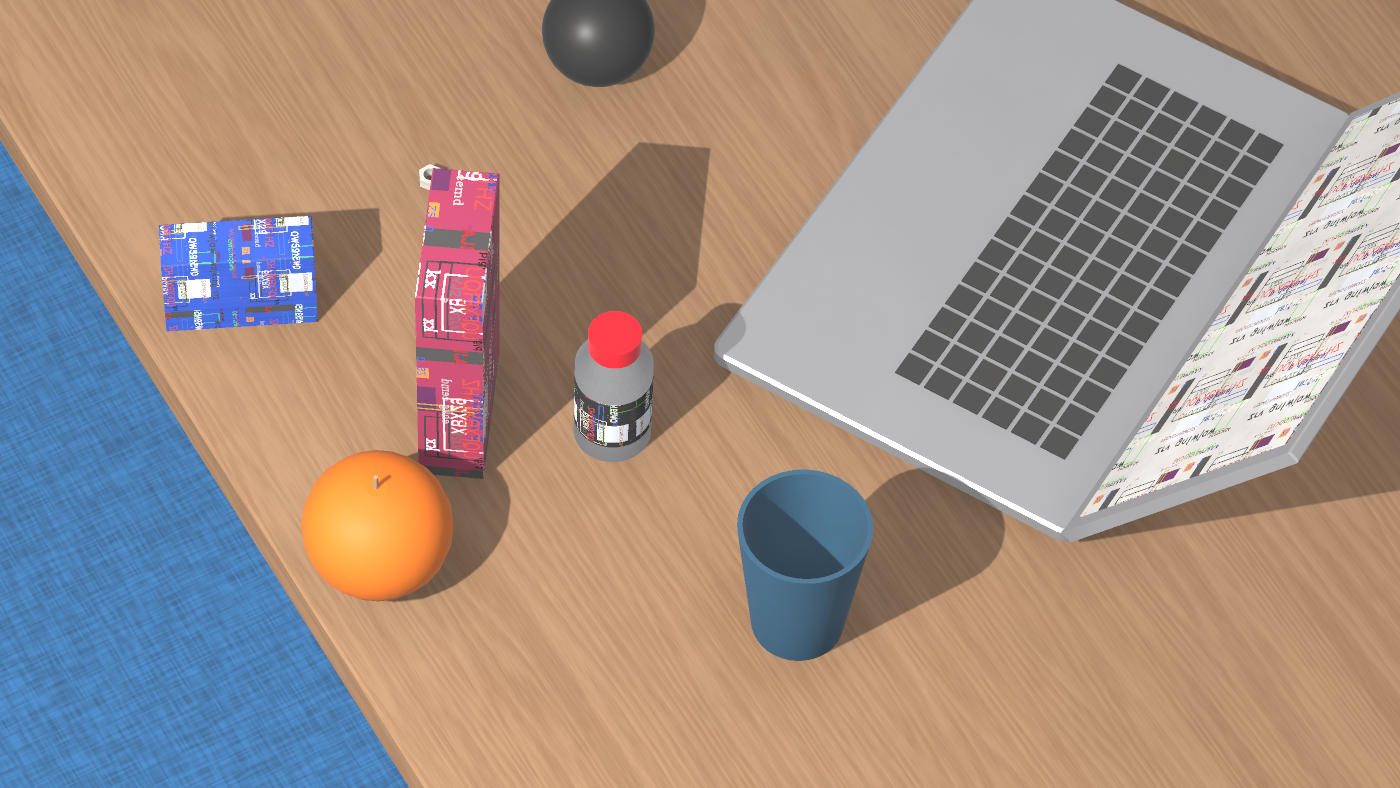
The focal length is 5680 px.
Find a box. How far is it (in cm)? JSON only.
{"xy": [457, 322], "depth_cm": 307.6}
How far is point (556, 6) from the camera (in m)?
3.323
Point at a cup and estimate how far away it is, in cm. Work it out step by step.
Location: (802, 559)
Edge pixels: (744, 573), (866, 555)
Size in pixels = √((866 − 744)² + (573 − 555)²) = 123 px
Physical size ≈ 6.7 cm
Depth = focal length × physical size / size in pixels = 5680 × 6.7 / 123 = 309.4 cm
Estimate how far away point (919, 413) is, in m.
3.221
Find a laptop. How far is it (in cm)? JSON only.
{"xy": [1087, 268], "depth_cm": 328.0}
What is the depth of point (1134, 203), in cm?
330.7
